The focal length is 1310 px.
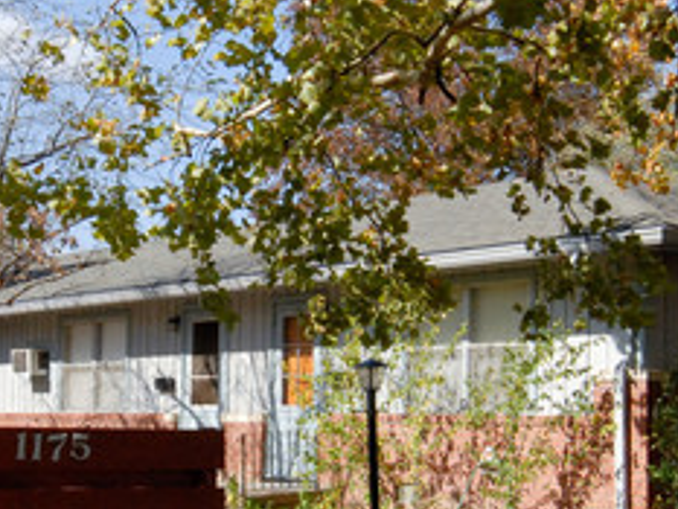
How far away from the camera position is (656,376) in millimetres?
13398

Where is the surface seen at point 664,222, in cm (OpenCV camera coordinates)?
(315, -29, 1307)

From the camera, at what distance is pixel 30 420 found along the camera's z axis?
2181cm

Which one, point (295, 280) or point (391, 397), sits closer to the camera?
point (295, 280)

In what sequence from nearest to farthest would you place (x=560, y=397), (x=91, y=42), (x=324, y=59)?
(x=324, y=59) < (x=91, y=42) < (x=560, y=397)

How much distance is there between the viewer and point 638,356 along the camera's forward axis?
1349 centimetres

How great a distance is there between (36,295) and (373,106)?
552 inches

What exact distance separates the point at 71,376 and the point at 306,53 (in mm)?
14687

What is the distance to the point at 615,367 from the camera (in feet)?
44.9

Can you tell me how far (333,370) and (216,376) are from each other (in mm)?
3762

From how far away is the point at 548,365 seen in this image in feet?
46.1

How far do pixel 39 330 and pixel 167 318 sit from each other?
3.82 metres

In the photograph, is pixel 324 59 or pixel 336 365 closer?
pixel 324 59

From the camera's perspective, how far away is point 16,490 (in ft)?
28.6

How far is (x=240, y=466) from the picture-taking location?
17.8 m

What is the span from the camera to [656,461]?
13247 millimetres

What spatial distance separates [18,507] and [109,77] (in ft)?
11.0

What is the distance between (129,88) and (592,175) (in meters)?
10.4

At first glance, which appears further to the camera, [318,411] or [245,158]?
[318,411]

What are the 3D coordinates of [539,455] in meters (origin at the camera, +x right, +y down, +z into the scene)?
(2.08, 2.09, 13.68)

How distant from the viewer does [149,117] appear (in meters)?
9.47

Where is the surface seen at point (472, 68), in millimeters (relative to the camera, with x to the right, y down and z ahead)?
(773, -1077, 7881)

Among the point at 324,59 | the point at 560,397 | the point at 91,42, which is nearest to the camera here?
the point at 324,59
